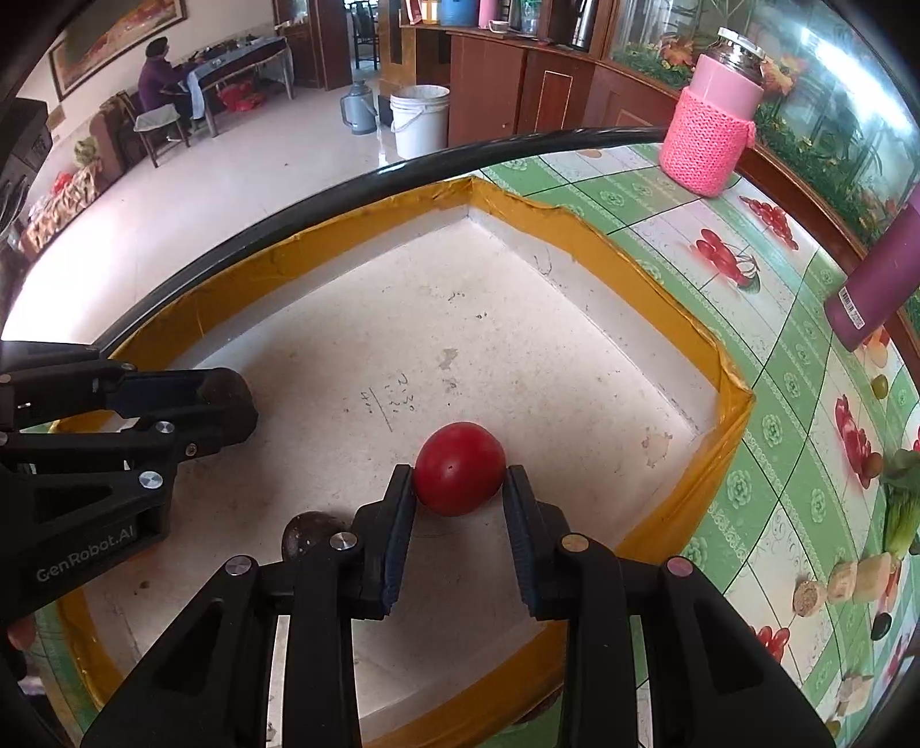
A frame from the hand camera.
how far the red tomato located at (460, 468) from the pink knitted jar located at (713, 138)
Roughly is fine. Approximately 35 centimetres.
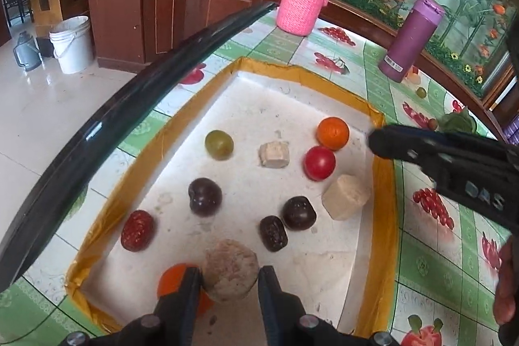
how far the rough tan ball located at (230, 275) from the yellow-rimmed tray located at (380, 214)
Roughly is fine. Approximately 15 centimetres.
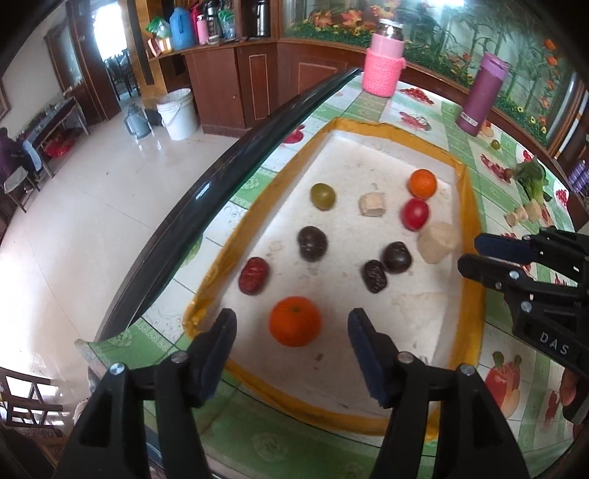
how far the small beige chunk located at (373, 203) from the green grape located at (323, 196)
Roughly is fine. Approximately 5 centimetres.
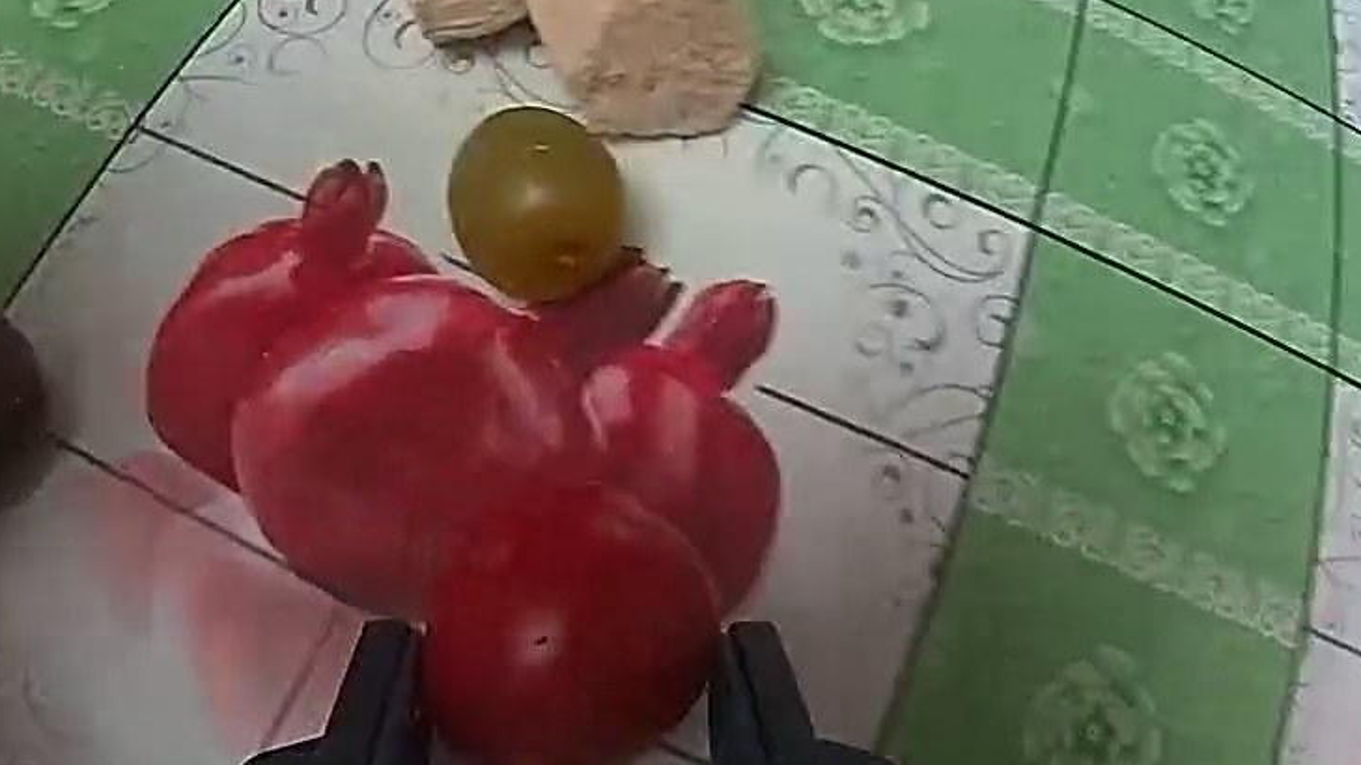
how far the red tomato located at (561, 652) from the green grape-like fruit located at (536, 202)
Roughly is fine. Approximately 6 centimetres.
